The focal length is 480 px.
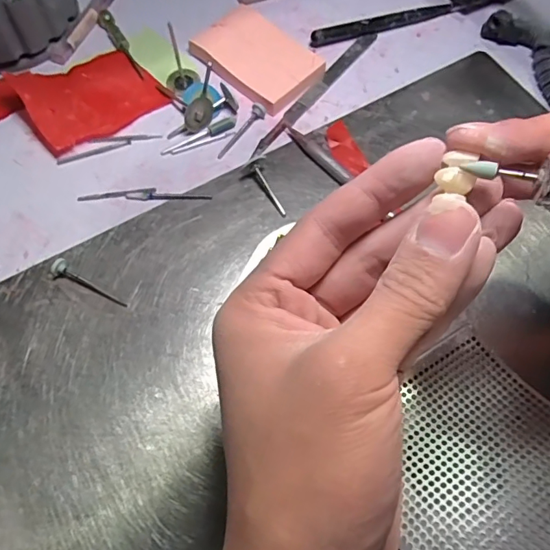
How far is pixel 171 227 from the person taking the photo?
0.886 feet

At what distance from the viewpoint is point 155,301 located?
0.819ft

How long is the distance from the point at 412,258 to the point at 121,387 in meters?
0.16

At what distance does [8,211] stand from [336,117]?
0.668 feet

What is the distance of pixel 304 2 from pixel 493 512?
344mm

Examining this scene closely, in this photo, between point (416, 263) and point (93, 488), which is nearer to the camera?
point (416, 263)

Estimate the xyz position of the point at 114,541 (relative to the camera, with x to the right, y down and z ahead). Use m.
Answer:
(-0.069, 0.115, 0.200)

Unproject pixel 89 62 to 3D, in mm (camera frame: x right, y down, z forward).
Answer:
(-120, -136, 318)

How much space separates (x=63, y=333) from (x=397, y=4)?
1.105 feet

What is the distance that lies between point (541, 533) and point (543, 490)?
0.065 ft

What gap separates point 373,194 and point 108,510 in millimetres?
175

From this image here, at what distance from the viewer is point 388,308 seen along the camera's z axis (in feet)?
0.43

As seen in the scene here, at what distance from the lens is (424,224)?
0.14 meters

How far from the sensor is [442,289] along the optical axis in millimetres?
136

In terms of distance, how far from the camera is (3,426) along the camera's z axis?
22.0 centimetres

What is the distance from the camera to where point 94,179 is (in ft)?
0.92

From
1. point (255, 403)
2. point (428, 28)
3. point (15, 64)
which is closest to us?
point (255, 403)

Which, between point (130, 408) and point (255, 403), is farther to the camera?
point (130, 408)

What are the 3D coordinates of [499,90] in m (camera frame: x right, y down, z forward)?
(0.153, -0.124, 0.331)

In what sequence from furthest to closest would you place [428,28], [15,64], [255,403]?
[428,28]
[15,64]
[255,403]

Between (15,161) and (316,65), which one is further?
(316,65)

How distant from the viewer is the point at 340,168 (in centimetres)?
28.3

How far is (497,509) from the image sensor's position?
0.607 ft
